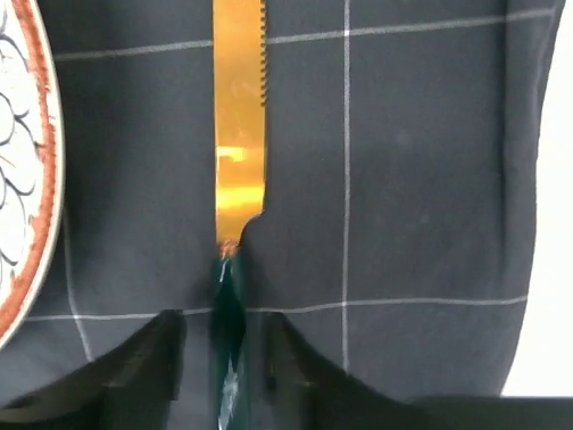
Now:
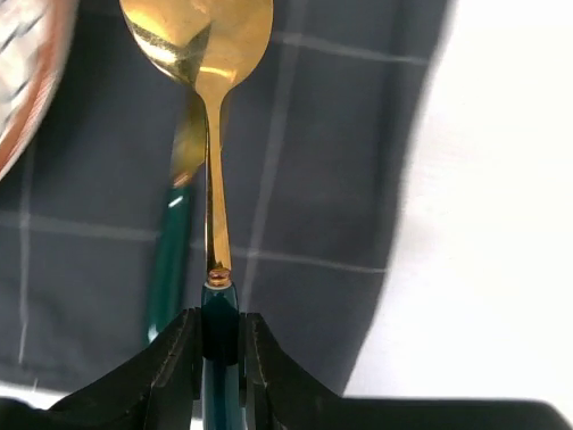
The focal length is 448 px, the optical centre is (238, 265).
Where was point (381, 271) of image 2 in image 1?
[521, 299]
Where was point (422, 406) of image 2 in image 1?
on the gripper
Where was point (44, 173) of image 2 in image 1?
[87, 260]
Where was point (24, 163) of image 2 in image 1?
[63, 253]
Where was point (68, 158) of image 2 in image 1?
[108, 239]
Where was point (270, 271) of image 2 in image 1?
[370, 322]
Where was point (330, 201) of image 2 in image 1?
[436, 226]
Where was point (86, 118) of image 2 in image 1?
[117, 190]
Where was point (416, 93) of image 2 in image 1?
[546, 54]
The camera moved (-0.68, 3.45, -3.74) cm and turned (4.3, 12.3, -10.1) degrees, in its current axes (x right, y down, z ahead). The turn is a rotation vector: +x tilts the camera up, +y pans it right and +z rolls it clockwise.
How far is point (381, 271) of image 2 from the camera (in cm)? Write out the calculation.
Match in image 1: (521, 299)
Lens distortion: small
Corrected for the turn = (521, 299) rotated by (-4.3, -12.3, 10.1) degrees = (392, 365)
Parallax in y = 365 - 271 = 94 px
Pixels from centre = 365 - 265 = 100 px
Depth = (focal length * move down - pixels from centre * move ahead) / parallax = (448 * 3.45 - 100 * (-3.74)) / 94 = (1545.6 - (-374)) / 94 = 1919.6 / 94 = 20.4 cm
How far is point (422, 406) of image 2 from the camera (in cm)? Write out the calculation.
Match in image 1: it moves with the camera, so can't triangulate
Depth by eye ≈ 3.3 cm
